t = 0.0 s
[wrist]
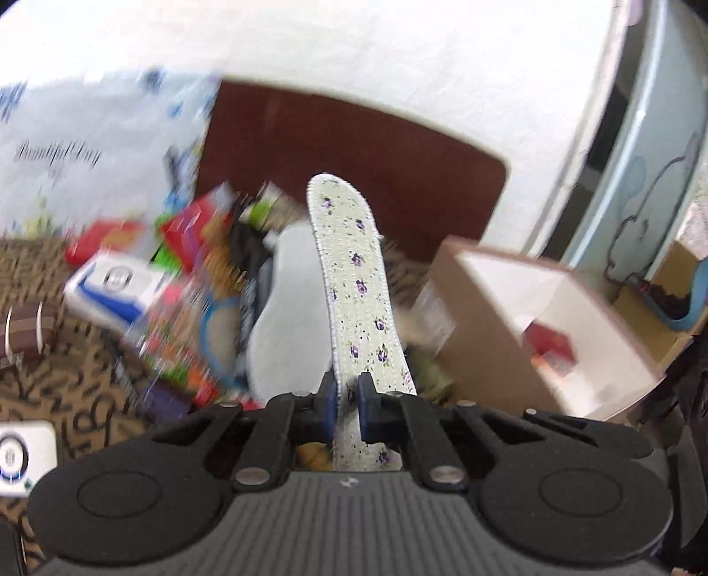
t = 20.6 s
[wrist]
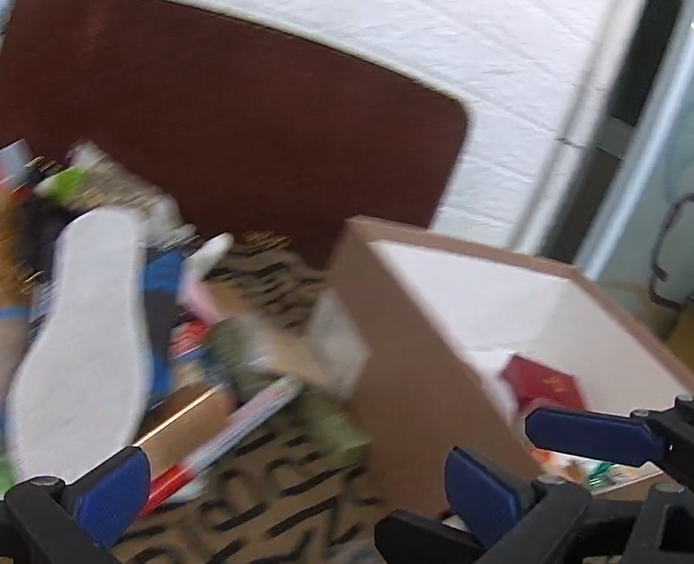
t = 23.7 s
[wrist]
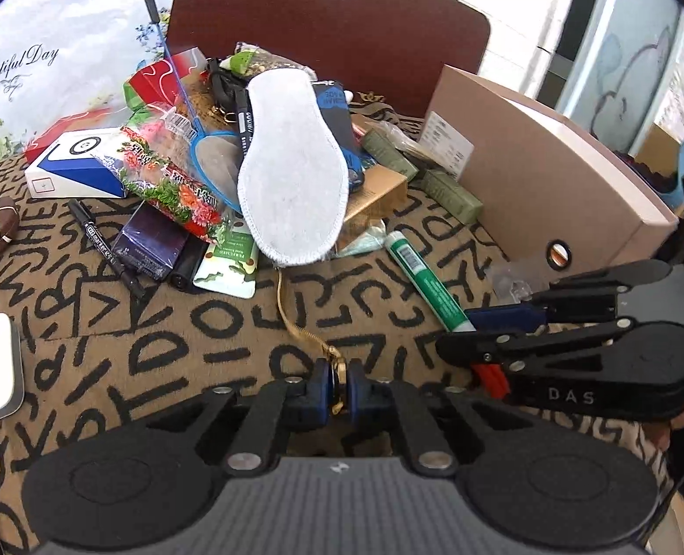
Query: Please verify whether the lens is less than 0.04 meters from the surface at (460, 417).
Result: no
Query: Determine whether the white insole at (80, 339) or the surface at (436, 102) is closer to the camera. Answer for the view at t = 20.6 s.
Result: Pretty sure it's the white insole at (80, 339).
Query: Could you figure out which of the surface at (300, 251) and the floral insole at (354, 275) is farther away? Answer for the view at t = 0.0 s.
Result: The surface at (300, 251) is the more distant one.
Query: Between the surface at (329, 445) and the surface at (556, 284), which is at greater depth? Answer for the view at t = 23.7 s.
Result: The surface at (556, 284) is more distant.
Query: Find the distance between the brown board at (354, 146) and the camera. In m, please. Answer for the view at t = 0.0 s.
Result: Estimated at 0.433 meters.
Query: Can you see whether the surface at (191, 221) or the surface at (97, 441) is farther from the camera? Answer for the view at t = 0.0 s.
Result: The surface at (191, 221) is the more distant one.
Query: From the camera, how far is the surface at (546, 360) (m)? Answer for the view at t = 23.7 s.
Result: Depth: 0.115 meters.
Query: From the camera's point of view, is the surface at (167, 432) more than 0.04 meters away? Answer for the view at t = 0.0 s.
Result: yes
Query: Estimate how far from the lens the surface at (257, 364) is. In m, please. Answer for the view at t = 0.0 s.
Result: Estimated at 0.270 meters.
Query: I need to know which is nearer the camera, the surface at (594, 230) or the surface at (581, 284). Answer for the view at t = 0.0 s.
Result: the surface at (581, 284)
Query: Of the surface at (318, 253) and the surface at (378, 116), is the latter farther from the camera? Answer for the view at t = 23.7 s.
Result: yes
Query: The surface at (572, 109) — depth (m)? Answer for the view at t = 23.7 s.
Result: About 0.621 meters from the camera.
